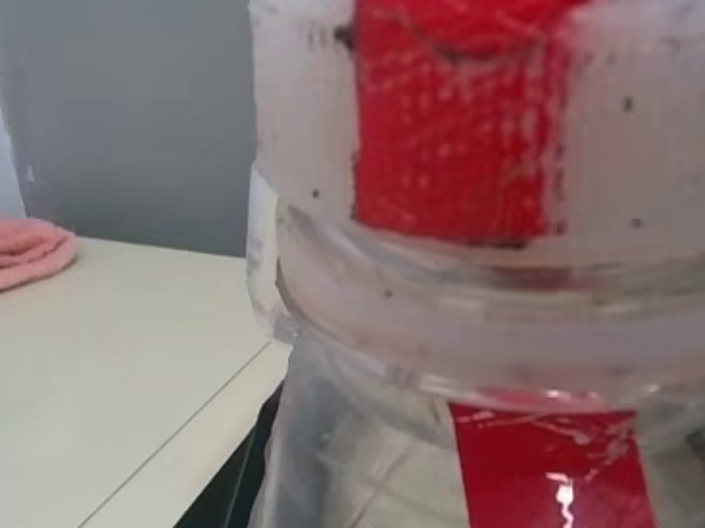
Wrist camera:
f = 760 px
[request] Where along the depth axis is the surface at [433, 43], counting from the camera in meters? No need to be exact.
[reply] 0.06 meters.
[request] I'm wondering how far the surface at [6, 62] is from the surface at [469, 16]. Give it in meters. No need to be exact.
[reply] 0.82 meters.
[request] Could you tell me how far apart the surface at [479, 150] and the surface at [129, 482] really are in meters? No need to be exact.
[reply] 0.36 meters.
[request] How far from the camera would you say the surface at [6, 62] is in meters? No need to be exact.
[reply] 0.78 meters.
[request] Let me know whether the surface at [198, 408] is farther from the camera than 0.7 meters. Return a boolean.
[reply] False
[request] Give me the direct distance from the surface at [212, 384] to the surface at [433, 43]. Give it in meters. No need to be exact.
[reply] 0.43 meters.
